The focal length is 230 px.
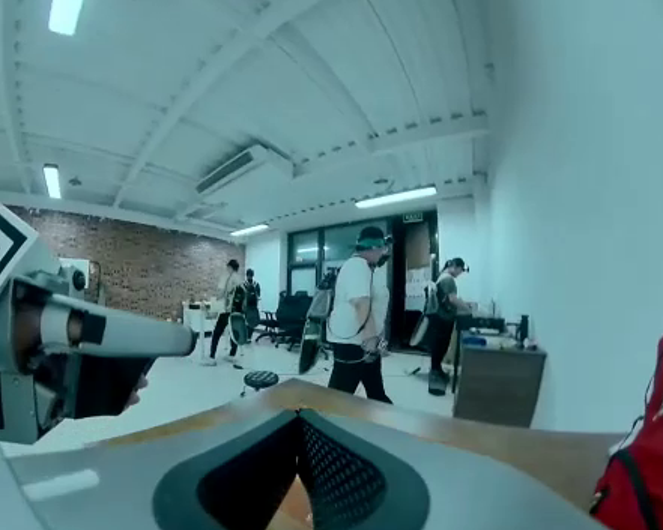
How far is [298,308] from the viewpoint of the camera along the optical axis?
4.16 metres

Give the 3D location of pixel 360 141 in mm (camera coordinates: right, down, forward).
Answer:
(333, -1370, 2457)

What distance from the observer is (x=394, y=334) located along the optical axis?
4.06 m

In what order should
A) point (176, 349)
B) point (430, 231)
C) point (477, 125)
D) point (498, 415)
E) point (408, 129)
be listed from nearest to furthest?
point (176, 349), point (498, 415), point (477, 125), point (408, 129), point (430, 231)

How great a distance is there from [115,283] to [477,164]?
6327mm

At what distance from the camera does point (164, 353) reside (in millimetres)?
120

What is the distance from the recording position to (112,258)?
3220 mm

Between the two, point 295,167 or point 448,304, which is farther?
point 295,167

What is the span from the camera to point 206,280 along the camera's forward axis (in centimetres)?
489.4

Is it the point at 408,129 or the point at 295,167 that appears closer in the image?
the point at 408,129

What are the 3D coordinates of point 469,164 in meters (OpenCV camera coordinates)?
(1.924, -1.437, 2.933)

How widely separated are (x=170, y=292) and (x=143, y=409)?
339.6 centimetres

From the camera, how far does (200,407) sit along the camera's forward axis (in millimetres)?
1562

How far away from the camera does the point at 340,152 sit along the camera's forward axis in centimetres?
282.2

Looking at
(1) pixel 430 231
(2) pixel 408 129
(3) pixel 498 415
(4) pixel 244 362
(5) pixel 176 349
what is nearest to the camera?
(5) pixel 176 349

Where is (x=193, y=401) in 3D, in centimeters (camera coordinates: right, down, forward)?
(-129.2, 126.3, 164.8)

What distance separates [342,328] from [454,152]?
2780mm

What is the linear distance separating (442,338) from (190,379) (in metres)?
3.00

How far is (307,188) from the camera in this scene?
151.77 inches

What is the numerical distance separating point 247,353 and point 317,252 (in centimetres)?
251.7

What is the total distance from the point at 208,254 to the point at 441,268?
4892 millimetres

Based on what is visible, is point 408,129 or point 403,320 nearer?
point 408,129

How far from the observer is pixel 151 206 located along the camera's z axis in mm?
3818
